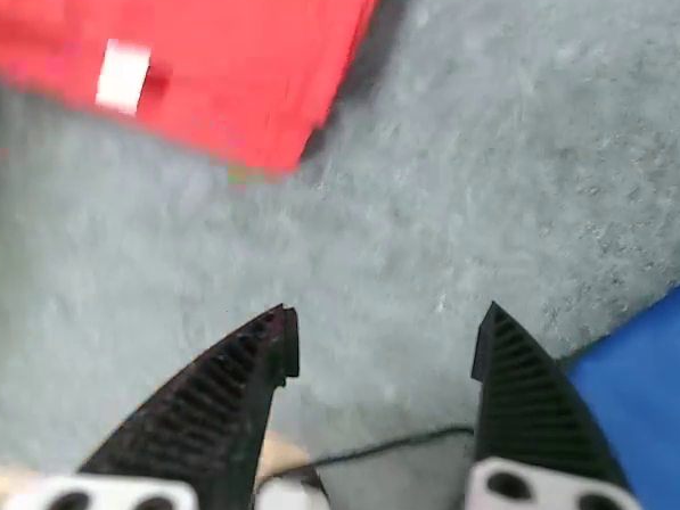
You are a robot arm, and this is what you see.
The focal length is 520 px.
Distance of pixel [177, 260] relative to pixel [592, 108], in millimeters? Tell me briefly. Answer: The direct distance between pixel [592, 108] and pixel [177, 260] works out to 189 mm.
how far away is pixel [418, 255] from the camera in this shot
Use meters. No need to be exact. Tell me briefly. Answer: In this image, the depth of pixel [418, 255] is roughly 0.23 m.
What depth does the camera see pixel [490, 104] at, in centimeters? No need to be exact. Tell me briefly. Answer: The distance between the lens and pixel [490, 104] is 21 cm.
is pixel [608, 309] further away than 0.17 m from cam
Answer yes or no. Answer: Yes
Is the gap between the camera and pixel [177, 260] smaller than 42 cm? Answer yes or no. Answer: Yes
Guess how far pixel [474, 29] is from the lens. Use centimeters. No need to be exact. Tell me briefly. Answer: Pixel [474, 29] appears at a camera distance of 21 cm.
